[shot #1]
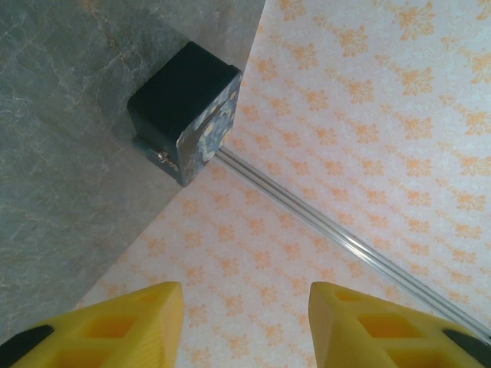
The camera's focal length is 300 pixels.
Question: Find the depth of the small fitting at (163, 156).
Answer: Around 40.1cm.

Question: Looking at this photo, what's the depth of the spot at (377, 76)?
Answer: Around 52.6cm.

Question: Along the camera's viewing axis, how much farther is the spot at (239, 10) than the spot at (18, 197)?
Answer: Around 16.1cm.

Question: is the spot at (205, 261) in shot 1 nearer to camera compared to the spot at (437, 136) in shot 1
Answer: No.

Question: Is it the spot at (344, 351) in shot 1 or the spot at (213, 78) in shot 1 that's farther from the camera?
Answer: The spot at (213, 78) in shot 1.

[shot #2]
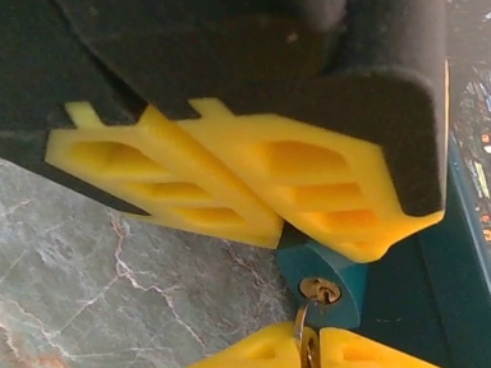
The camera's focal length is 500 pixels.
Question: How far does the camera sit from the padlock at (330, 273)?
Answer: Around 9.1cm.

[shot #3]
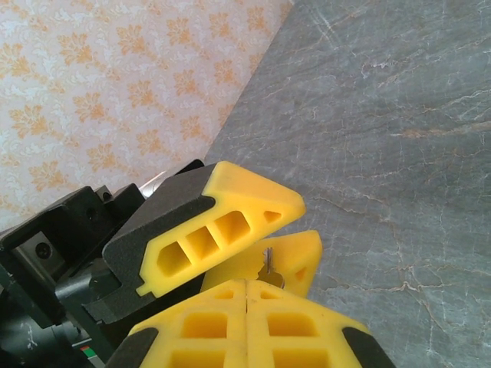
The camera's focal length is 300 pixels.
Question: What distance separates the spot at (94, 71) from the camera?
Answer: Around 52.0cm.

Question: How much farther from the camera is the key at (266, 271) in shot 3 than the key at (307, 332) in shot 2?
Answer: 2.5cm.

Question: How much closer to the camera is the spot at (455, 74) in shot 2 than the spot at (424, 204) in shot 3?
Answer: 17.7cm.

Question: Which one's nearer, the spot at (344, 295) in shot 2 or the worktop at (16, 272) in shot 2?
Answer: The spot at (344, 295) in shot 2.

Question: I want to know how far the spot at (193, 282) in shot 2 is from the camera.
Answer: Around 15.7cm.

